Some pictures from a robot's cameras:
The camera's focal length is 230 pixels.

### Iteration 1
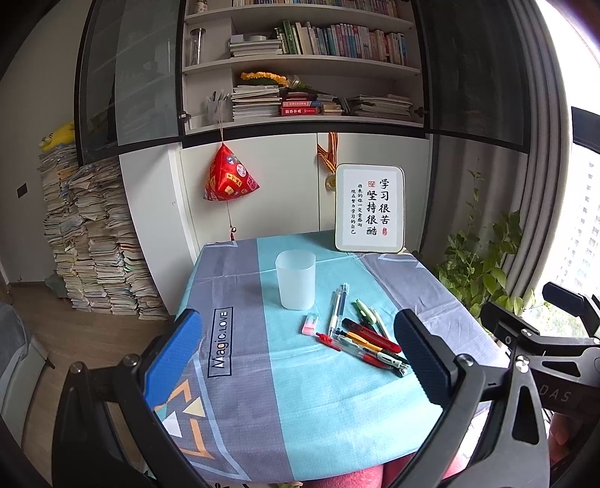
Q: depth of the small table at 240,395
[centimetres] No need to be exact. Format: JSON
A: {"estimate_cm": 27}
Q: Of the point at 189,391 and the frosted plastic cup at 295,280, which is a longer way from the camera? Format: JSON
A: {"estimate": "frosted plastic cup at 295,280"}
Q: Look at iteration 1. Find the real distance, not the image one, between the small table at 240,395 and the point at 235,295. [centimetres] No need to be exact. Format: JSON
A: {"estimate_cm": 23}
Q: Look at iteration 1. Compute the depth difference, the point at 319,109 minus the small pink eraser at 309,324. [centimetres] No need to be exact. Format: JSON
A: {"estimate_cm": 42}

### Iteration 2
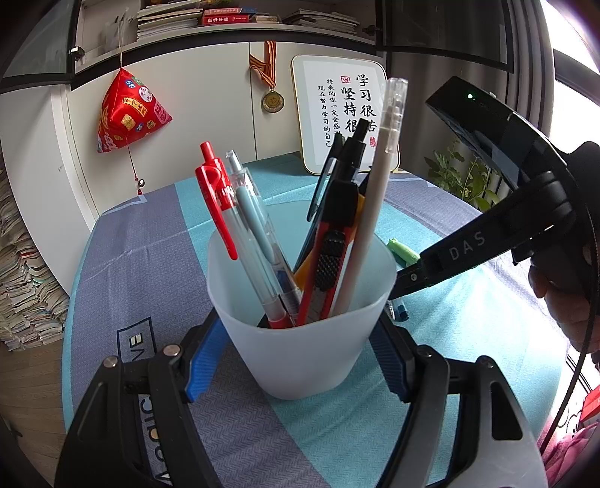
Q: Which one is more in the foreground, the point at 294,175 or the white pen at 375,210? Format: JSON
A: {"estimate": "white pen at 375,210"}

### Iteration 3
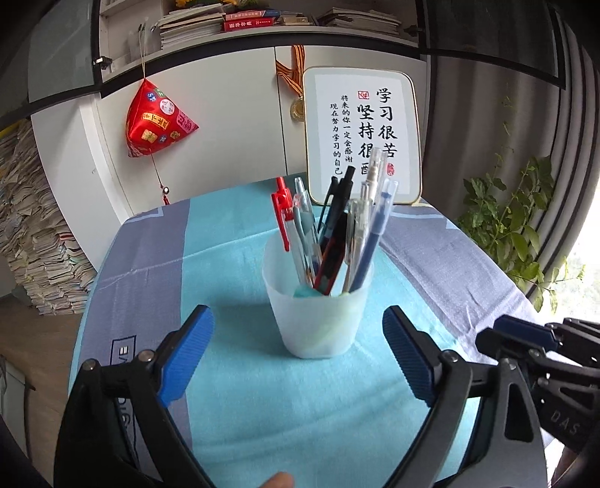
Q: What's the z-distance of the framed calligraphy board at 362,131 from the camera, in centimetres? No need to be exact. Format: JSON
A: {"estimate_cm": 33}
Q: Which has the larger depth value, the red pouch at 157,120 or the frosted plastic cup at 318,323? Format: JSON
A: {"estimate": "red pouch"}
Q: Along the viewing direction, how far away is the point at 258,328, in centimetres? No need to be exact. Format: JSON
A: {"estimate_cm": 21}
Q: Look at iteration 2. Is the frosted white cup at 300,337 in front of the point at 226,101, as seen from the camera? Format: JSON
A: {"estimate": true}
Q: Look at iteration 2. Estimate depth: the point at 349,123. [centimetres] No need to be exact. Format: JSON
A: {"estimate_cm": 36}
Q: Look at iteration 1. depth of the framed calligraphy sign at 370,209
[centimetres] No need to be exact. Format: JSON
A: {"estimate_cm": 60}
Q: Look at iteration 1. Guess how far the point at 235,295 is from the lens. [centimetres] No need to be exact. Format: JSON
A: {"estimate_cm": 47}
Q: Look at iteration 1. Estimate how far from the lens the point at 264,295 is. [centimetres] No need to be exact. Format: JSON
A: {"estimate_cm": 47}
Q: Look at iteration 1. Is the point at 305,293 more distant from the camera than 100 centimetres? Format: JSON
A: {"estimate": false}
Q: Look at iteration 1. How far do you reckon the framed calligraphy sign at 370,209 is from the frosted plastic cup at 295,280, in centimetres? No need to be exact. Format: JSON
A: {"estimate_cm": 32}
